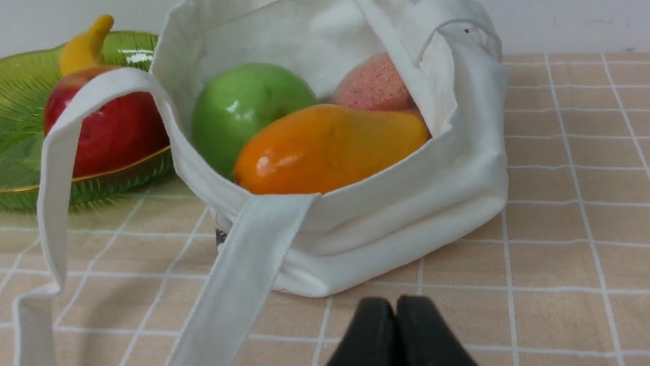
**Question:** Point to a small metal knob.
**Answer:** No small metal knob in view, so I can't say.

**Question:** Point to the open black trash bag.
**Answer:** I can't tell, because I don't see any open black trash bag.

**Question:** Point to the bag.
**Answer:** (403, 210)

